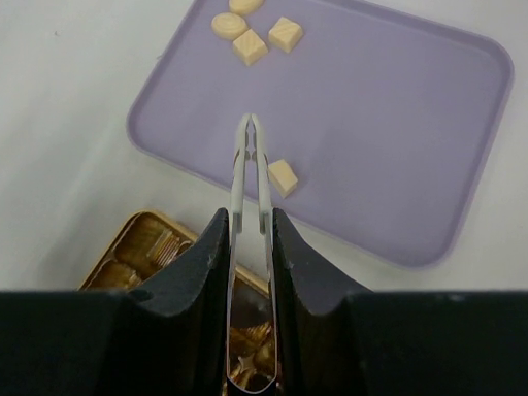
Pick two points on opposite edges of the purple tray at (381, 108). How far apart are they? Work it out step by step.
Actual size ~ 31.1 cm
Edge pixels: (170, 42), (482, 167)
Size in the image = sqrt((482 - 170)**2 + (167 - 42)**2) = 336 px
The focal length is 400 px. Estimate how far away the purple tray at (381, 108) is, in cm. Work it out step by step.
Distance from the camera = focal length * actual size / size in the image = 400 * 31.1 / 336 = 37.0 cm
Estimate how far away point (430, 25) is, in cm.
37.2
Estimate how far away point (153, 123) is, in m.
0.390
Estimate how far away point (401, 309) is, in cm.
3.6
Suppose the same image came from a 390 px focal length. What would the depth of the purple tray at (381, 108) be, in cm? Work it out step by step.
Distance from the camera = focal length * actual size / size in the image = 390 * 31.1 / 336 = 36.1 cm
